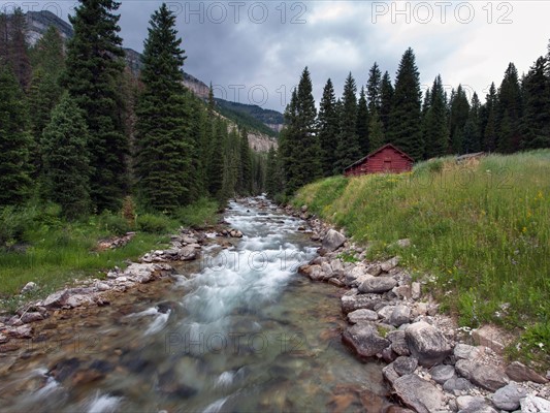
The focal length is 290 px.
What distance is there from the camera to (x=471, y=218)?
8331mm

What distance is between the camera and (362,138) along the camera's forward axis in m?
48.3

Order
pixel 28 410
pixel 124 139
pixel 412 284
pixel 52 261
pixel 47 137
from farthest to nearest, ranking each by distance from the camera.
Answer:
pixel 124 139 → pixel 47 137 → pixel 52 261 → pixel 412 284 → pixel 28 410

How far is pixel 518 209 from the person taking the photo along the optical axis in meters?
7.57

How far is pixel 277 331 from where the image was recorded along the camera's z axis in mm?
6863

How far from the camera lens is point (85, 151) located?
13.5 meters

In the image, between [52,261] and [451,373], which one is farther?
[52,261]

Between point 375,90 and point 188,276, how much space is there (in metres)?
63.4

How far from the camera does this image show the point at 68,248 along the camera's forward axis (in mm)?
9997

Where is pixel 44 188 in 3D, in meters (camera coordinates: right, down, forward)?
(-10.87, -0.85, 13.39)

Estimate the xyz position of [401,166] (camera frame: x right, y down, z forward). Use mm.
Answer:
(14517, -4549, 33782)

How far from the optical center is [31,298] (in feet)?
23.7

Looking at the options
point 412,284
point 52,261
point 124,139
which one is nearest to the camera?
point 412,284

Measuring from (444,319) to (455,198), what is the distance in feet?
17.9

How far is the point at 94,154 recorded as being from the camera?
1541 cm

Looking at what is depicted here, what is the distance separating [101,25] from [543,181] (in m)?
21.1

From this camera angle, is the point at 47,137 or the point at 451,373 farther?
the point at 47,137

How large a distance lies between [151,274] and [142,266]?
58 cm

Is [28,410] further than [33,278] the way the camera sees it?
No

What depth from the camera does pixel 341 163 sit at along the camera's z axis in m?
42.3

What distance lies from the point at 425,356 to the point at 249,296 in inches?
209

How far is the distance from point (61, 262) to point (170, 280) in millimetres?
3424

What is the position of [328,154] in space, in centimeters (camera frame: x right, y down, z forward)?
(815, -795, 4465)
